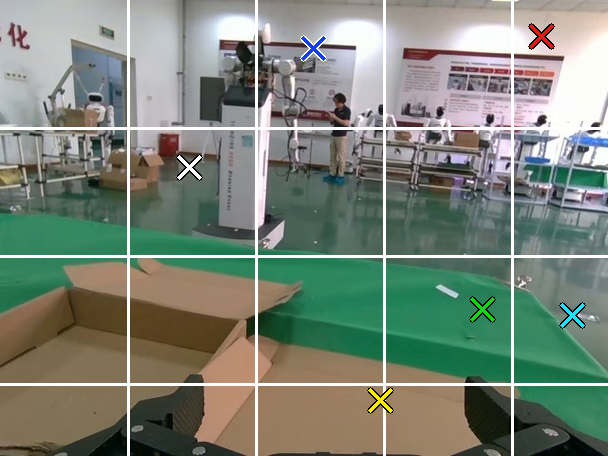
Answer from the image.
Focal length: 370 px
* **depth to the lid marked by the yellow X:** 0.39 meters.
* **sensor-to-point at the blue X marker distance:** 6.18 meters.
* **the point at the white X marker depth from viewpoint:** 6.32 meters.
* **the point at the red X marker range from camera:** 5.63 meters.
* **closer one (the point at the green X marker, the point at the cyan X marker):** The point at the green X marker.
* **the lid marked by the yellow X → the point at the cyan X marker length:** 2.56 meters.
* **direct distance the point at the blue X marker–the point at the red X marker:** 3.51 meters.
